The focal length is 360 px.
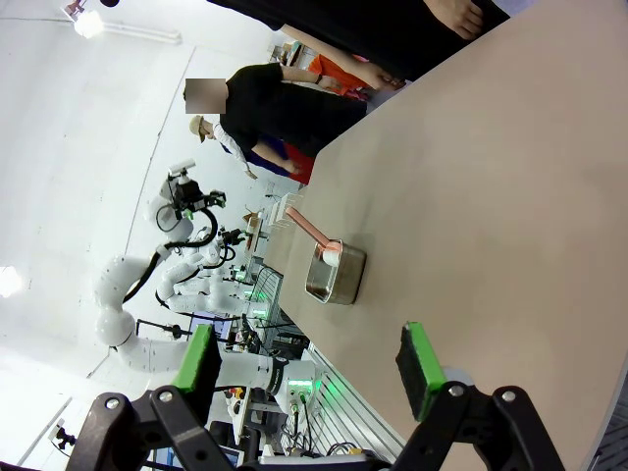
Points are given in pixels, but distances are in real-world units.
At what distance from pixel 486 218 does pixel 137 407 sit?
0.396 meters

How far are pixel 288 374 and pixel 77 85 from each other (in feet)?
15.127

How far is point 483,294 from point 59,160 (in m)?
4.886

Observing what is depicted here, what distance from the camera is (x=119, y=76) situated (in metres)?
3.753

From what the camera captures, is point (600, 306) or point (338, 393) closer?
point (600, 306)

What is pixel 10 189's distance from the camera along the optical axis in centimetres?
338.1

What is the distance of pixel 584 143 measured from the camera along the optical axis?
0.860 ft

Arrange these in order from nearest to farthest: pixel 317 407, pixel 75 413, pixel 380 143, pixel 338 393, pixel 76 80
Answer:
pixel 380 143 → pixel 338 393 → pixel 317 407 → pixel 75 413 → pixel 76 80

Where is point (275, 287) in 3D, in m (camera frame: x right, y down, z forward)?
(-0.267, 0.304, 2.315)

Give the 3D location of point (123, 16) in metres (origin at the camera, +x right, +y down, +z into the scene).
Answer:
(-2.500, -2.926, 3.461)

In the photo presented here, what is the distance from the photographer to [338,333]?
0.699m

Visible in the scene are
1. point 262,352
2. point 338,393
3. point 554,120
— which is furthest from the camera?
point 262,352

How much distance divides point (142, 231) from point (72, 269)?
3.726ft

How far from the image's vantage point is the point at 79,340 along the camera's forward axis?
3.972 metres

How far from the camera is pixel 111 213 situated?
398.8 centimetres

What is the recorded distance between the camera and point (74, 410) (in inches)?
110.57

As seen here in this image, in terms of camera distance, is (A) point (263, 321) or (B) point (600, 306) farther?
(A) point (263, 321)

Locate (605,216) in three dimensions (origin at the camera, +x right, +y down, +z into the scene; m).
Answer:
(0.247, -0.022, 0.230)

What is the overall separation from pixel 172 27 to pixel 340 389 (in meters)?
4.645

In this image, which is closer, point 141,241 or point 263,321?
point 263,321

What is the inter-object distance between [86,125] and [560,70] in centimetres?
484.1

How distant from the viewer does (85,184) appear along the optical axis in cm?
381.2

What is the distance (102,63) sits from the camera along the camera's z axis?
3644mm
